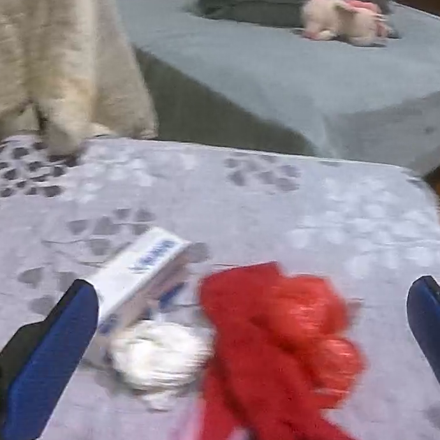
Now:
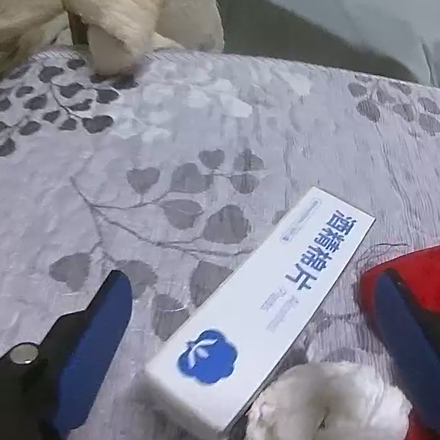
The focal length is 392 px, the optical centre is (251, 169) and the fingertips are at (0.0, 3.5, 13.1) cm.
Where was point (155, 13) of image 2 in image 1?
[91, 111]
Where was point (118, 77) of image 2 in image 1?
[66, 158]
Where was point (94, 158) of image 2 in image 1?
[48, 213]
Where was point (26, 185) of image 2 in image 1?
[5, 229]
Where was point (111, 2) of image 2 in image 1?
[59, 106]
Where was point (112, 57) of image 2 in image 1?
[62, 144]
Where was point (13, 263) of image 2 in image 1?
out of view
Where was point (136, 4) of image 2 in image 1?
[77, 107]
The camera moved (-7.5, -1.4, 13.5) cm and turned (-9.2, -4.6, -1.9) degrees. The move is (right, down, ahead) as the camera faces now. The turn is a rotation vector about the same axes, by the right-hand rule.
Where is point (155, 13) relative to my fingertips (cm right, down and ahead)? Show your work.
Same point in image 1: (91, 111)
Lens distortion: too large to triangulate
Estimated depth ≈ 30.5 cm
Right of the camera ≈ -8.2 cm
Down from the camera ≈ -13.2 cm
Offset = (right, down, depth) - fingertips = (-8.2, -13.2, 30.5) - (0.0, 3.5, 13.1) = (-8.2, -16.7, 17.4) cm
Would the fingertips close on that exact spot? no
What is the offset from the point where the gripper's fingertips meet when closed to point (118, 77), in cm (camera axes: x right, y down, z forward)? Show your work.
Same point in image 1: (66, 158)
Lens distortion: too large to triangulate
Estimated depth ≈ 32.4 cm
Right of the camera ≈ -11.8 cm
Down from the camera ≈ -8.1 cm
Offset = (right, down, depth) - fingertips = (-11.8, -8.1, 32.4) - (0.0, 3.5, 13.1) = (-11.8, -11.6, 19.3) cm
Would the fingertips close on that exact spot? no
